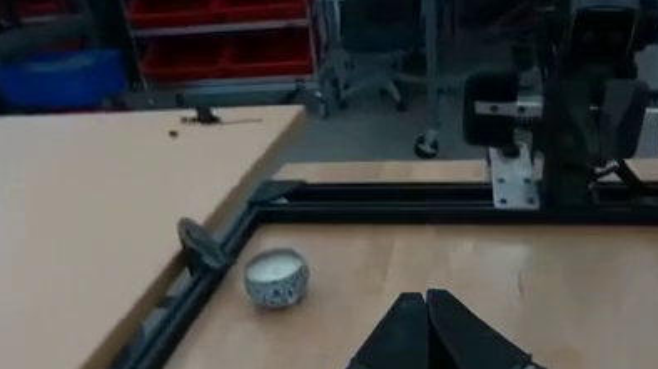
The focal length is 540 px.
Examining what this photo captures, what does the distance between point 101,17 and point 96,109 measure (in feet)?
2.981

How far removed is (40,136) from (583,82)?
111.4 centimetres

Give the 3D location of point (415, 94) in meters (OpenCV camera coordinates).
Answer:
(0.593, -0.607, 3.688)

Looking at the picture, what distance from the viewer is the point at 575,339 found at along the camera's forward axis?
42.6 cm

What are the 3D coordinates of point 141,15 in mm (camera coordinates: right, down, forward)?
(-1172, -1055, 3593)

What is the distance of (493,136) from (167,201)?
1.652 feet

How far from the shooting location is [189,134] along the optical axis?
1052mm

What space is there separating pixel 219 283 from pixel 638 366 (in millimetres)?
404

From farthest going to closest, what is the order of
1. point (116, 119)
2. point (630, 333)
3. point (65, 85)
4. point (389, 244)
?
point (65, 85)
point (116, 119)
point (389, 244)
point (630, 333)

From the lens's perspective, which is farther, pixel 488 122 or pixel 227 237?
pixel 227 237

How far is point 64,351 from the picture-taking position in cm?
50.6

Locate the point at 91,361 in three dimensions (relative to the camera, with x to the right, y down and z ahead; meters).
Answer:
(-0.211, 0.159, 0.490)

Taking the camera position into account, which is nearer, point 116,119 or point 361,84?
point 116,119

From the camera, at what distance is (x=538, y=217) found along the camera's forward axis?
593 millimetres

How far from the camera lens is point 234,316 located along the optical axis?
1.715ft

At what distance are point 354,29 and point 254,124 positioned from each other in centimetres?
254.8

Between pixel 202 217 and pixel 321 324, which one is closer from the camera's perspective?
pixel 321 324

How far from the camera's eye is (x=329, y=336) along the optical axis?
0.476 meters

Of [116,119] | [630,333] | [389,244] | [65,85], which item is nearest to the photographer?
[630,333]

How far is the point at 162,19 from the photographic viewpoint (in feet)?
11.622

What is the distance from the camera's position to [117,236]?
2.326 feet

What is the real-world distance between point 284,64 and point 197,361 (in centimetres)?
321.2

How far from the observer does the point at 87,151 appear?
1047 mm
